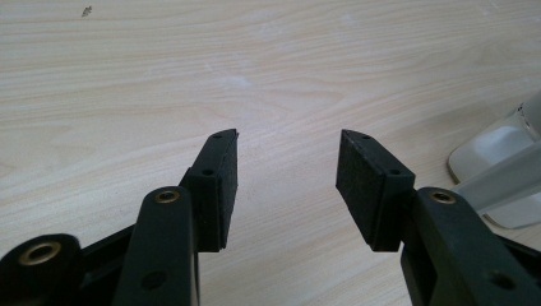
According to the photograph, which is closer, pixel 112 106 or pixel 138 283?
pixel 138 283

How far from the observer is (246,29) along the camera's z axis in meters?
0.270

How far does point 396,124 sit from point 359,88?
0.155 feet

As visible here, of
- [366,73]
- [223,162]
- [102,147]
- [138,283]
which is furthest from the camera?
[366,73]

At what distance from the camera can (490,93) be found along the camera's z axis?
0.300 m

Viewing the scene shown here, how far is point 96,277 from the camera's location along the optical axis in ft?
0.202

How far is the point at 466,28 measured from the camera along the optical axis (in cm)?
36.6

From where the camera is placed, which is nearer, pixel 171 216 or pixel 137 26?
pixel 171 216

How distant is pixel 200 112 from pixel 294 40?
0.131m

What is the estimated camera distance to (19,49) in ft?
0.672

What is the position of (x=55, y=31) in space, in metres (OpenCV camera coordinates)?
(-0.172, -0.098, 0.220)

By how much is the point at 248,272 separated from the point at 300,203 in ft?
0.182

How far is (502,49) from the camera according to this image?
358mm

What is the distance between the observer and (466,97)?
287 mm

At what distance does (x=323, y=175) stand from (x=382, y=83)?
13.0 cm

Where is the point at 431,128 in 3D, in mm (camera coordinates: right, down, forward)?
(148, -23, 253)

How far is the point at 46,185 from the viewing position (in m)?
0.160

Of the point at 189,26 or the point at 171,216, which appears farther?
the point at 189,26

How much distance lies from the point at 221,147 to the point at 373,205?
0.054m

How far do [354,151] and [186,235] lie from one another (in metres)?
0.065

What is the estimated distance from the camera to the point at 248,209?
0.581 ft

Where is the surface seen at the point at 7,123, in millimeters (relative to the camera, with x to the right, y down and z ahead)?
(-167, -19, 174)

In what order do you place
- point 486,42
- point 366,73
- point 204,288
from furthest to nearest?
1. point 486,42
2. point 366,73
3. point 204,288
